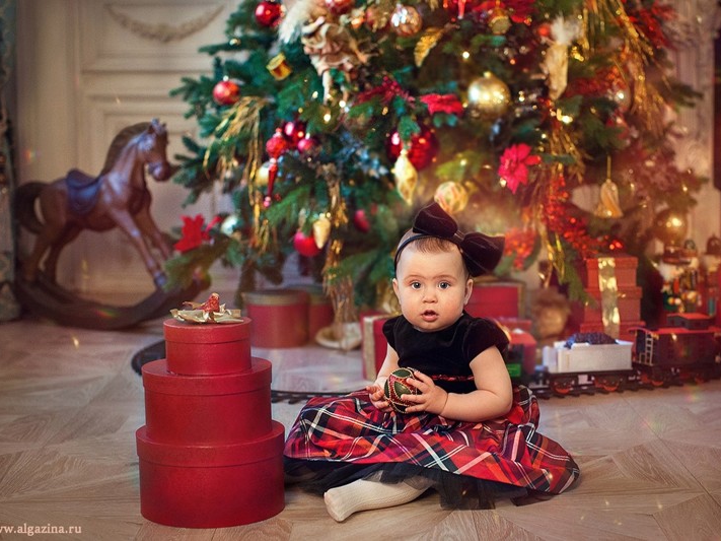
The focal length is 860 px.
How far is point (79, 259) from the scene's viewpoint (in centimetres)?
406

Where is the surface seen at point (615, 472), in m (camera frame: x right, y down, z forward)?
(0.48, 0.38, 1.62)

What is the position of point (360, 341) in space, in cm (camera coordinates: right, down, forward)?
(0, 24, 288)

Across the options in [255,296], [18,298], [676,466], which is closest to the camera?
[676,466]

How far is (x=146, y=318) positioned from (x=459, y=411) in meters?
2.01

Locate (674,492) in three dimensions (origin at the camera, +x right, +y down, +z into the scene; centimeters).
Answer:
(55, 39, 150)

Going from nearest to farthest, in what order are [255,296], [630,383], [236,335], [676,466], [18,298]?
[236,335] < [676,466] < [630,383] < [255,296] < [18,298]

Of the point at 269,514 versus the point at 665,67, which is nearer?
the point at 269,514

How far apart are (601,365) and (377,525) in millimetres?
1109

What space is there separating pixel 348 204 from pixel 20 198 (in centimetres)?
165

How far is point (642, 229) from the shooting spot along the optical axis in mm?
2924

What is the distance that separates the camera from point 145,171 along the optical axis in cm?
365

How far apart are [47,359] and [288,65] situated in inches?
48.1

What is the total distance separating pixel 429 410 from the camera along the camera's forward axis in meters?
1.48

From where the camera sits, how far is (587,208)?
359cm

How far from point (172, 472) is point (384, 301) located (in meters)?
1.32

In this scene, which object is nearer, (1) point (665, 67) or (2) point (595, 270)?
(2) point (595, 270)

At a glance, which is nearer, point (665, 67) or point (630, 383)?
point (630, 383)

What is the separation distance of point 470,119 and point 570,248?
49 cm

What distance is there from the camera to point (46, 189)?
3.52 metres

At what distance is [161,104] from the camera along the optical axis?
13.0 ft

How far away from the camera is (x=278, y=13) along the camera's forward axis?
2.73m

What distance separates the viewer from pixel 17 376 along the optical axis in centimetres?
254
